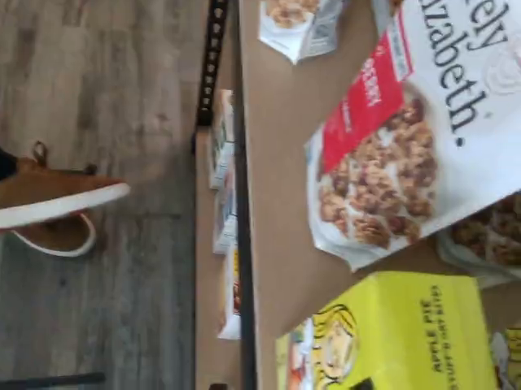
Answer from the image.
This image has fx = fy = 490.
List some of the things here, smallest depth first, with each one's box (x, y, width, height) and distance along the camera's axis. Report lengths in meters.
- yellow snack box: [276, 272, 221, 118], 0.194 m
- white granola bag: [307, 0, 214, 270], 0.267 m
- white granola bag: [437, 193, 84, 91], 0.348 m
- white granola bag: [259, 0, 89, 64], 0.427 m
- white snack box: [218, 240, 23, 100], 0.889 m
- white snack box: [213, 162, 24, 92], 0.921 m
- brown shoe: [0, 158, 130, 71], 0.924 m
- white snack box: [207, 89, 27, 99], 0.977 m
- brown shoe: [12, 214, 84, 44], 1.025 m

